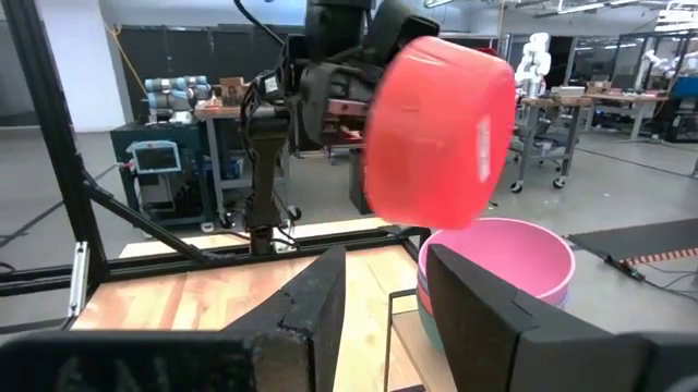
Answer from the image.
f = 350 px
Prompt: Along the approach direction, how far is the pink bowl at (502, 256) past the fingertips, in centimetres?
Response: About 26.6 cm

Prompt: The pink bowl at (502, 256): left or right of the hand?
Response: Right

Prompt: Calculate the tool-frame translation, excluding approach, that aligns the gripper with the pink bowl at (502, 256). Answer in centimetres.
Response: 16.6 cm right / 15.1 cm down

